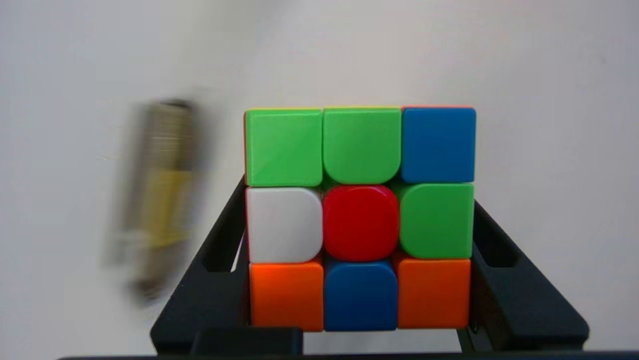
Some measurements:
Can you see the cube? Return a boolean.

true

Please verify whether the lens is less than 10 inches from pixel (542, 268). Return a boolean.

true

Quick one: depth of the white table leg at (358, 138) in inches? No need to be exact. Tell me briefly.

I'd need a view that shows the white table leg, and this one doesn't.

